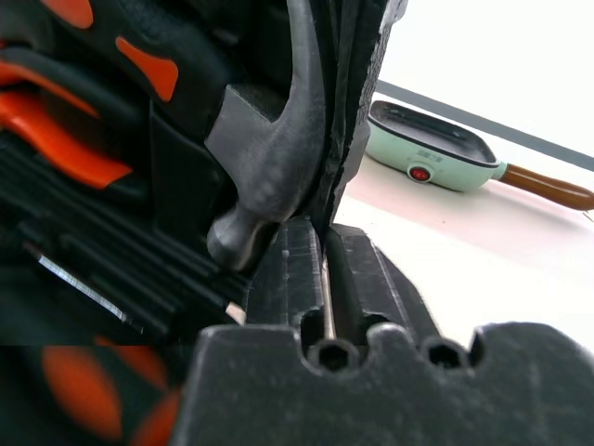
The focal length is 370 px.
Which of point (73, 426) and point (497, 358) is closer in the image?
point (497, 358)

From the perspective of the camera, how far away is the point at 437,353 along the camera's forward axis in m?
0.07

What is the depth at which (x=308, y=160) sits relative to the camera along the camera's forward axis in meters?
0.10

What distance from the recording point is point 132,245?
0.16m

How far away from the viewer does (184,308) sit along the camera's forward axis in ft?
0.50

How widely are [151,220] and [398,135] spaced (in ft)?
1.00

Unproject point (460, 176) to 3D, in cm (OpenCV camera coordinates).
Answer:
(18.4, -4.9, 40.4)

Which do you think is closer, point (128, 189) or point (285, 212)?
point (285, 212)

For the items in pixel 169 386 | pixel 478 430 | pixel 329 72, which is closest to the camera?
pixel 478 430

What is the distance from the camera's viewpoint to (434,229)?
0.35 metres

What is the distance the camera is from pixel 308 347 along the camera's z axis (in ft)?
0.23

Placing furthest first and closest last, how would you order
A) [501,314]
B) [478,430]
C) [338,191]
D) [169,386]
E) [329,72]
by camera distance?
[501,314]
[169,386]
[338,191]
[329,72]
[478,430]

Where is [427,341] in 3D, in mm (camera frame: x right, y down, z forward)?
(24, 22, 66)

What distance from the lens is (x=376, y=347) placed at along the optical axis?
62 millimetres

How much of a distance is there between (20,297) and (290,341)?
135 millimetres

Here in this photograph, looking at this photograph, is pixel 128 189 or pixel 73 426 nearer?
pixel 73 426

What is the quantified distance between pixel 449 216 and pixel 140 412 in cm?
34.9

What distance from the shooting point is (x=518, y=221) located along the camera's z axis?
0.44 metres

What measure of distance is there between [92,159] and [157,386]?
0.10 meters

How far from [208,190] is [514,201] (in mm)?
488

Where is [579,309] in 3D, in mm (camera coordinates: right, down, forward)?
(239, 75, 306)

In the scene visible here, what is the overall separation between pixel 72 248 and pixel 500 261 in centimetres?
33.9

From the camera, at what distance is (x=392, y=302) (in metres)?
0.07
